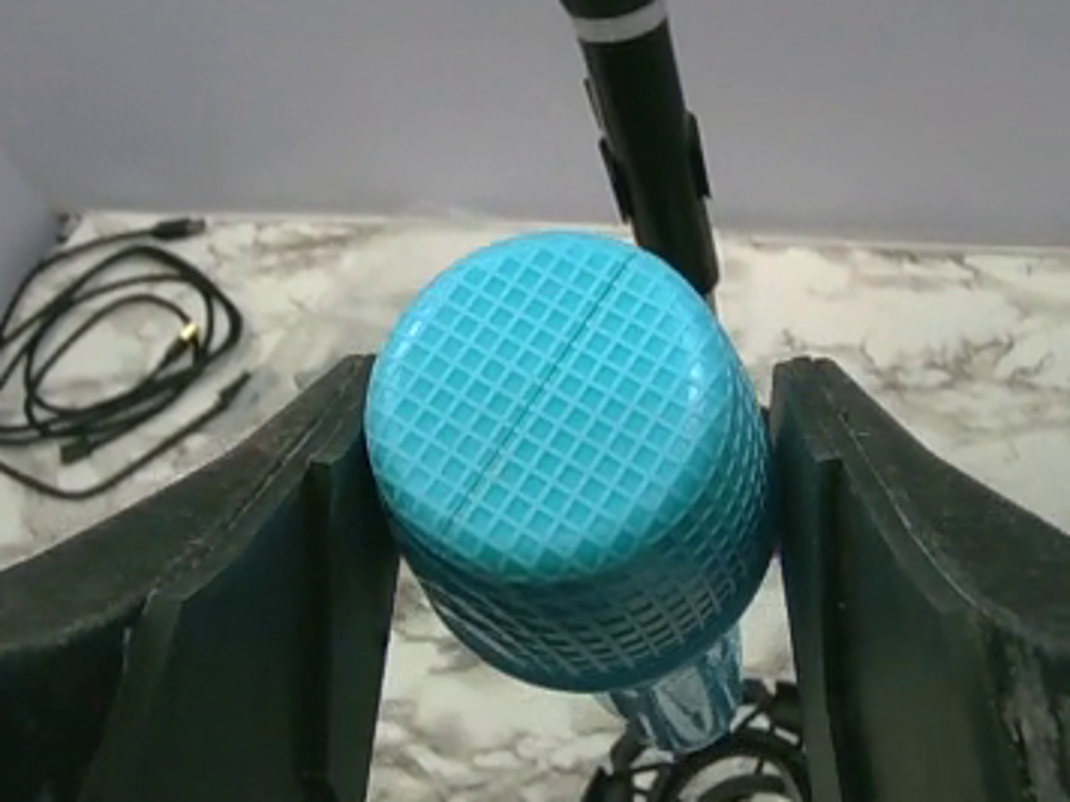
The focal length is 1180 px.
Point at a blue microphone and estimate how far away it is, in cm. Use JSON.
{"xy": [563, 416], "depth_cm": 11.0}
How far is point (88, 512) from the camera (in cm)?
81.2
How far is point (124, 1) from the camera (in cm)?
85.8
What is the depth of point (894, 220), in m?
0.834
